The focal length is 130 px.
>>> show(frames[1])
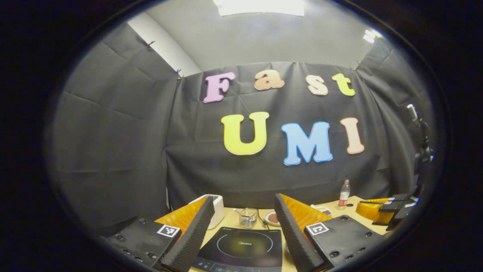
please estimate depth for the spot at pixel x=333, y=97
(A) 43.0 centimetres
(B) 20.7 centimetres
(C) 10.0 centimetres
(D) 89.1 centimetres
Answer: D
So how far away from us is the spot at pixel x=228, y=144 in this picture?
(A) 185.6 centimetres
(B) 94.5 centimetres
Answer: B
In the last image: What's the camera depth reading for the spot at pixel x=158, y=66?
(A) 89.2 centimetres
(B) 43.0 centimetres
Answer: A
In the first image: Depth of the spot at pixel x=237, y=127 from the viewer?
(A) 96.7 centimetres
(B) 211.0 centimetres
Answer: A
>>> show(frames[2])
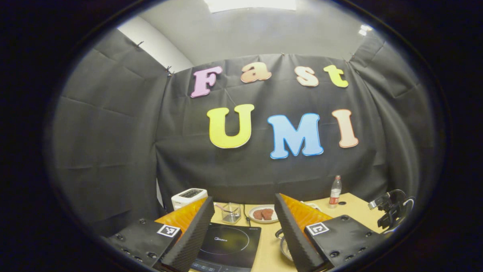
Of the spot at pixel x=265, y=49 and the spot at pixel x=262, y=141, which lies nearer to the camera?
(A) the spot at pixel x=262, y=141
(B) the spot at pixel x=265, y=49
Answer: A
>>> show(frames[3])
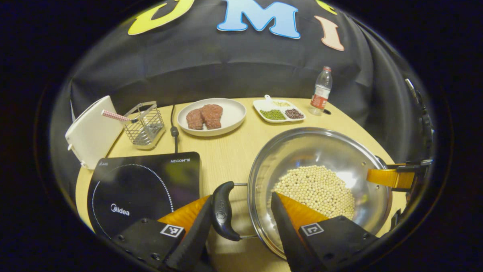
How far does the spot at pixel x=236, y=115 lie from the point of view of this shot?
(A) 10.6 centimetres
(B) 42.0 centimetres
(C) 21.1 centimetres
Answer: B
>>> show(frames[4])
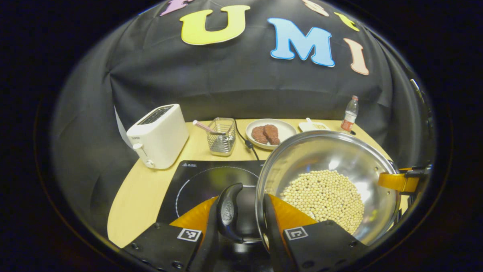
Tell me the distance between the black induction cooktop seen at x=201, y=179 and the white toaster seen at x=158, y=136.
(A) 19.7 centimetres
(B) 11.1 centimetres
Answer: A
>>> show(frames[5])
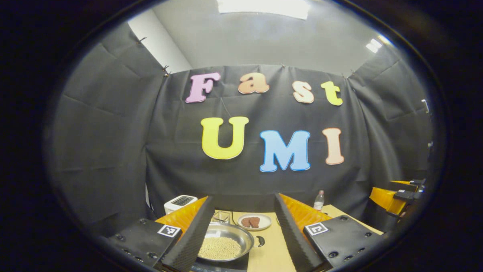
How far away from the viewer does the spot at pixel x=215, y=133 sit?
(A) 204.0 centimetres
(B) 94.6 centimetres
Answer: B
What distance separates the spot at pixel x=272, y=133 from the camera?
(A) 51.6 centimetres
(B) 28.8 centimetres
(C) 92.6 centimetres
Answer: C
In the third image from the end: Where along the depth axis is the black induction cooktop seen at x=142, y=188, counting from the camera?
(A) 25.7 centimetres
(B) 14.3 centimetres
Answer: B
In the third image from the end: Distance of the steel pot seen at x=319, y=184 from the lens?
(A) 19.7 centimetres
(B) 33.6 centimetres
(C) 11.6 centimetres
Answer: A
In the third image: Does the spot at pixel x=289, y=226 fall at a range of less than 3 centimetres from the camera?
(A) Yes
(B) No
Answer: B
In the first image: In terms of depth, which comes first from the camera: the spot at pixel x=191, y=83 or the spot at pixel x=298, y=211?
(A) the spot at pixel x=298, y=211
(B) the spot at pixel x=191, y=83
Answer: A
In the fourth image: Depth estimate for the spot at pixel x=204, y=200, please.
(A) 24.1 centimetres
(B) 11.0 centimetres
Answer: A
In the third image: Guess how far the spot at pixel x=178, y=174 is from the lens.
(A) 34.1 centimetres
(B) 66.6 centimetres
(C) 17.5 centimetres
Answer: C
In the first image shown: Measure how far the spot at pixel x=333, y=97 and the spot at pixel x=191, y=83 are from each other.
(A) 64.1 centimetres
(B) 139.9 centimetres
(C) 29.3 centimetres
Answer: B
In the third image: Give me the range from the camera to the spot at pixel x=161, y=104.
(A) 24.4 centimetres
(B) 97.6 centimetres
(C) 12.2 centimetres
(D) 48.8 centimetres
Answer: D
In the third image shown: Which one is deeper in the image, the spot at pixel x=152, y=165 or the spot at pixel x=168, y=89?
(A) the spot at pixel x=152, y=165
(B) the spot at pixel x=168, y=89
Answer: B
